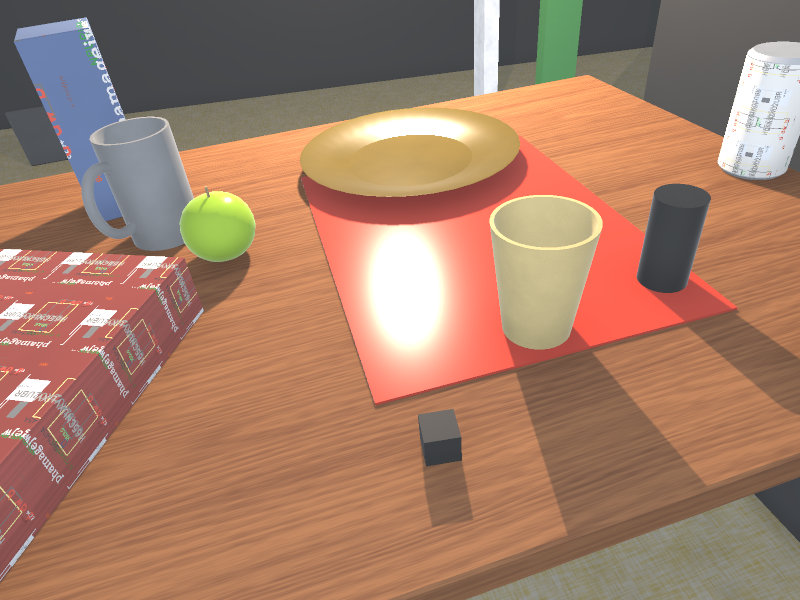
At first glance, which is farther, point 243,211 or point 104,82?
point 104,82

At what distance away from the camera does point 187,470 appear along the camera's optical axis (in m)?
0.36

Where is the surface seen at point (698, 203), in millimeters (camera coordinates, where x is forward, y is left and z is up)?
(412, -217, 70)

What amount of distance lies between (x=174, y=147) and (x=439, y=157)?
0.30m

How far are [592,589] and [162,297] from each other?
0.78 m

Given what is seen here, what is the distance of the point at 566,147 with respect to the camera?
27.49 inches

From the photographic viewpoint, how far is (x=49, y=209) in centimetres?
67.9

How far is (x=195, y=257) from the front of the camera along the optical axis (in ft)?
1.85

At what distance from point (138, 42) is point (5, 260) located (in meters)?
2.72

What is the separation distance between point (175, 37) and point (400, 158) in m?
2.56

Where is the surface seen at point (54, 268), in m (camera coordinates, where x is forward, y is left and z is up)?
(0.459, 0.280, 0.026)

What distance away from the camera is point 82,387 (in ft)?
1.18

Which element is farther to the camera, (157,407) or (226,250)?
(226,250)

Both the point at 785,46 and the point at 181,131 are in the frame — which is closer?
the point at 785,46

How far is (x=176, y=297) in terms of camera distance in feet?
1.48

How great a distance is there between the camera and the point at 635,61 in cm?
290.8

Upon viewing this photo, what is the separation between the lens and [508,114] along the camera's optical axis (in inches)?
31.62
